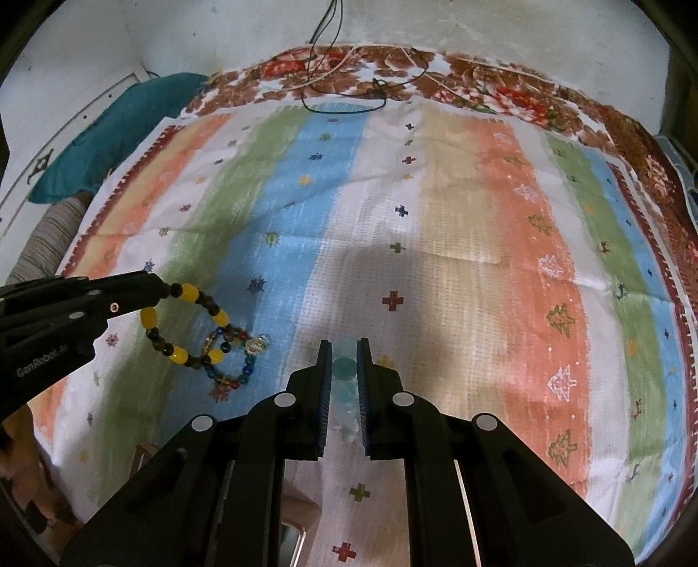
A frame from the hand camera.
[request] Depth of the surface at (328, 284) from the viewer?
1) 0.260 m
2) 0.119 m
3) 0.054 m
[reply] 1
[request] Roughly how far is the surface at (141, 216) from the surface at (555, 315) in the actual scene?
1) 0.909 m
2) 0.621 m
[reply] 2
[request] Looking at this photo, what's the depth of the surface at (530, 188)?
1) 0.320 m
2) 0.169 m
[reply] 1
[request] In three-dimensional space, how far apart are the surface at (328, 284) and the surface at (139, 343)?
1) 0.500 m
2) 0.235 m
[reply] 2
[request] Could you check if the surface at (141, 216) is closer to the camera than 0.3 m?
1) Yes
2) No
[reply] 2
[request] distance from camera to the surface at (555, 315)?
1) 0.322 m
2) 0.221 m
[reply] 2
[request] Depth of the surface at (319, 466) from the viewer?
1) 0.045 m
2) 0.089 m
3) 0.357 m
4) 0.178 m
[reply] 4
[request] Checking: how far is the surface at (319, 466) from the surface at (530, 188)?
1) 0.303 m
2) 0.440 m
[reply] 2
